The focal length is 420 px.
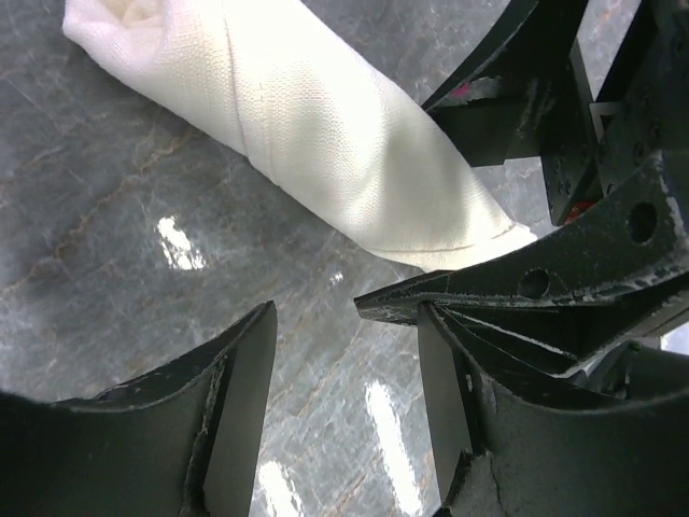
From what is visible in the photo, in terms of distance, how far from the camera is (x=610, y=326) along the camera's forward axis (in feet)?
0.364

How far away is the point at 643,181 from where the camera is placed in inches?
3.12

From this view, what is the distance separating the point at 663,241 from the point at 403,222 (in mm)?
108

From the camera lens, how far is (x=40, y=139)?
0.127 m

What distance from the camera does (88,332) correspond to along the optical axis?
13.9 centimetres

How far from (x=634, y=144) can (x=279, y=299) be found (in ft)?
0.449

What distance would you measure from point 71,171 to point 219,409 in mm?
98

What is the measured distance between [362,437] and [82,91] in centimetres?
19.3

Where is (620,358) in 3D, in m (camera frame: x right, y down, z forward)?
(0.261, 0.095, 0.404)

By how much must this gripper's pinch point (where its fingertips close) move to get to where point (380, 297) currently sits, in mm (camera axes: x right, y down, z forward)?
(13, -5, 8)

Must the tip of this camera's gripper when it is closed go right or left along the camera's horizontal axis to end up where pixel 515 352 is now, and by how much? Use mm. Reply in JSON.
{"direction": "right", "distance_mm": 56}

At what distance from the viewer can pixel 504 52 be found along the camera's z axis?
0.145 m

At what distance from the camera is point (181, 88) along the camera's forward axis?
0.128 m

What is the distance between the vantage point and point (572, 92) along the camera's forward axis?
0.151 metres

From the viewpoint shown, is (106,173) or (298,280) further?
(298,280)

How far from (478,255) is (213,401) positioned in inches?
5.66

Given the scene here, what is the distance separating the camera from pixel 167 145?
0.493 feet

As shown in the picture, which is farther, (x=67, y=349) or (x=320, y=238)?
(x=320, y=238)

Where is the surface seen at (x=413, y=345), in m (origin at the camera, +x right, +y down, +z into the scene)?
(0.036, 0.048, 0.239)

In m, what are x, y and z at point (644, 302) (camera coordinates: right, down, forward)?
(0.067, 0.010, 0.095)

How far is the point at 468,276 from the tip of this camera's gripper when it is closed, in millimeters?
45

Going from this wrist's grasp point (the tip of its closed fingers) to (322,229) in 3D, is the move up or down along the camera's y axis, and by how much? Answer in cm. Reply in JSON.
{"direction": "up", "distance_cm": 3.2}

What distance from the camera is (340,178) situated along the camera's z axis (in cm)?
15.4

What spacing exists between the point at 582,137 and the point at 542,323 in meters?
0.065

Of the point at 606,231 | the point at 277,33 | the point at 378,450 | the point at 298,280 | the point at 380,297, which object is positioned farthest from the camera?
the point at 378,450

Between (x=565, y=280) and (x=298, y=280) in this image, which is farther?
(x=298, y=280)

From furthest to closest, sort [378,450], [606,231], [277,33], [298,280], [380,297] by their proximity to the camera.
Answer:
1. [378,450]
2. [298,280]
3. [380,297]
4. [277,33]
5. [606,231]
